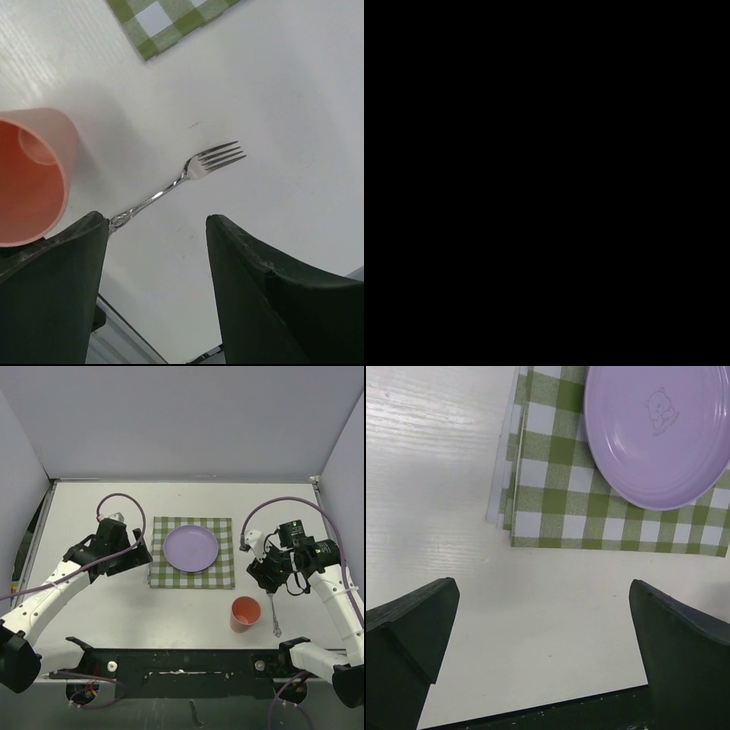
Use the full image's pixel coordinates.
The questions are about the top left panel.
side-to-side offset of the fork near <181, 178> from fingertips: 25 mm right
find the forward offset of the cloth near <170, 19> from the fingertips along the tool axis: 197 mm
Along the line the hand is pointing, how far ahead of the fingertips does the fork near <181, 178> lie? 132 mm
